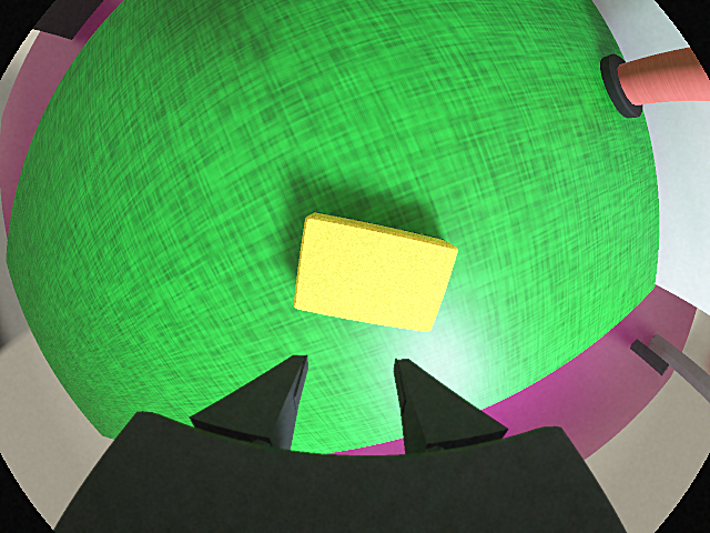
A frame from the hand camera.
**Question:** Do you need to move left to be aligned with the sponge? Return a boolean.
**Answer:** False

**Question:** Compute the lateral displacement of pixel (341, 435) from the center of the fingertips.
**Answer:** Estimate: 18 mm to the left.

**Question:** What two moves in the plane perpendicular to the gripper's axis would put the TCP in line with pixel (392, 63)?
**Answer:** Move 31 mm to the right and 178 mm up to align with pixel (392, 63).

**Question:** left or right to line up w/ pixel (405, 338)?
**Answer:** I'd say right.

**Question:** From where this photo was taken, how far away is the sponge?
**Answer:** The depth is 179 mm.

